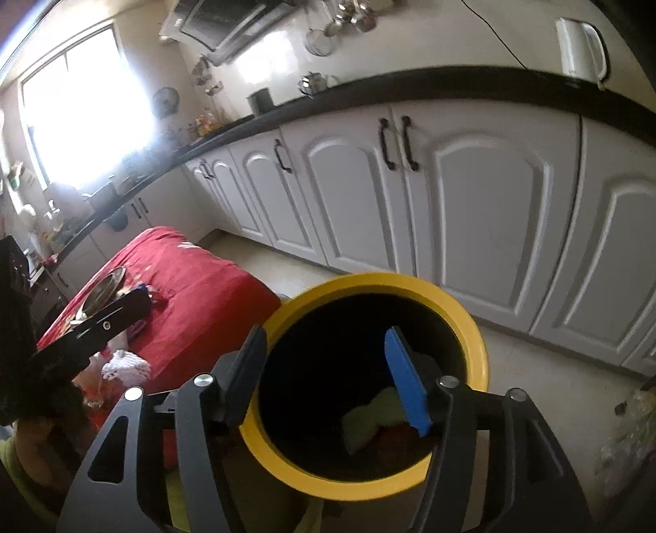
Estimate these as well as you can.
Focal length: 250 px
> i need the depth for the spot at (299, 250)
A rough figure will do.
112cm
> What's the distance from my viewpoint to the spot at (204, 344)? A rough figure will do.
26cm
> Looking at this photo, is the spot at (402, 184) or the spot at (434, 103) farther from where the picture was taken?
the spot at (402, 184)
